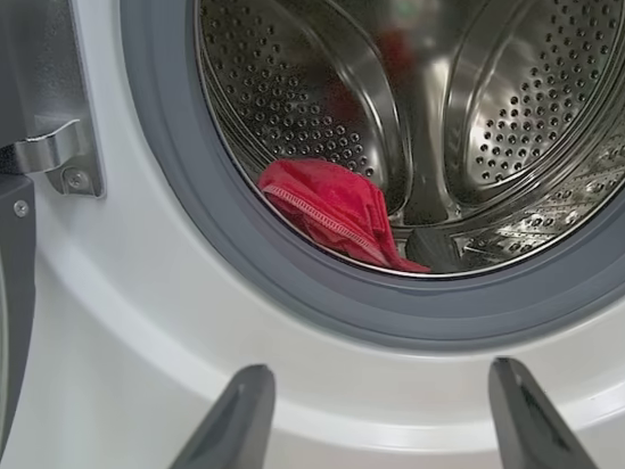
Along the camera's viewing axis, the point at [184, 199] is 30.8 cm out.
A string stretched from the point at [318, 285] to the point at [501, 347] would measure 12.8 cm.
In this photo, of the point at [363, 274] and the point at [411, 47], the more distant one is the point at [411, 47].
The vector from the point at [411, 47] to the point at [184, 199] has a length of 37.1 cm.
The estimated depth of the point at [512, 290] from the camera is 34.8 cm.
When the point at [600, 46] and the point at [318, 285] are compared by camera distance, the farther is the point at [600, 46].
